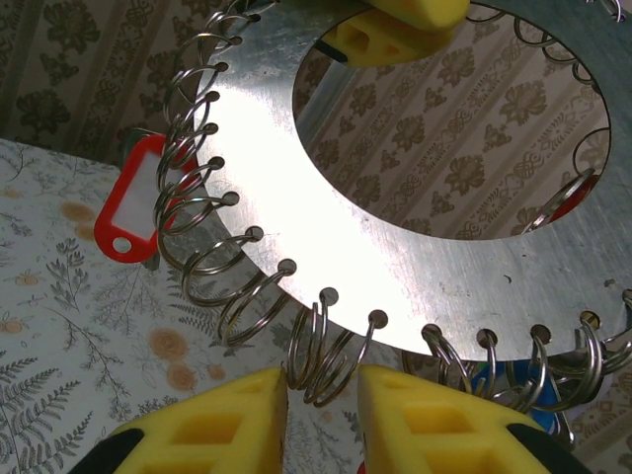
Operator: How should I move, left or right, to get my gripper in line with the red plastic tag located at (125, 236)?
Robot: Looks like left.
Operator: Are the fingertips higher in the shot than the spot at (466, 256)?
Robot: No.
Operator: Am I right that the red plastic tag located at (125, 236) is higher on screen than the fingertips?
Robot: Yes.
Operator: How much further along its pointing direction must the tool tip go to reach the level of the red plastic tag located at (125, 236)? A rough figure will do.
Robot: 0.05 m in the pointing direction.
